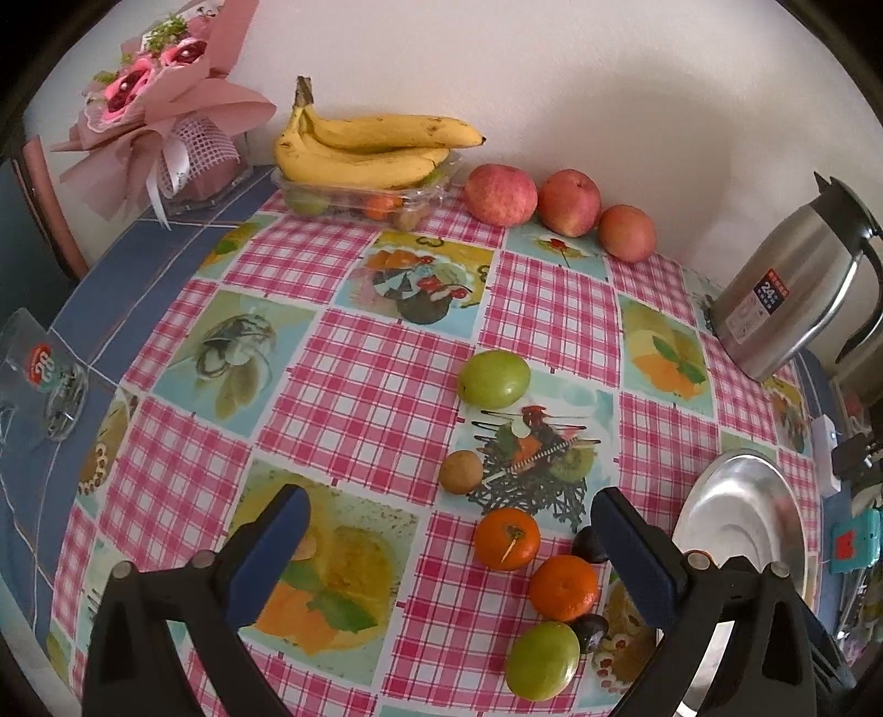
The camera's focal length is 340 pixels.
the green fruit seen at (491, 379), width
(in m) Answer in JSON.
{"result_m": 0.048}

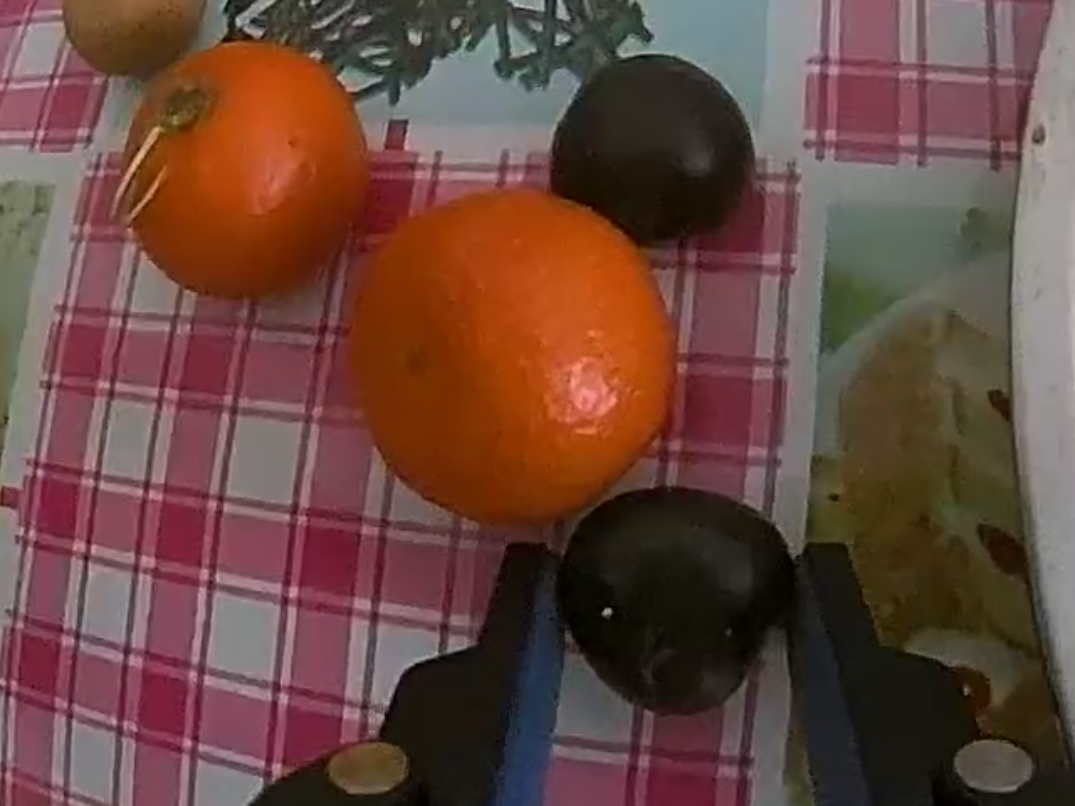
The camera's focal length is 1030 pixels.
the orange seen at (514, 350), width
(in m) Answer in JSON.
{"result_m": 0.037}

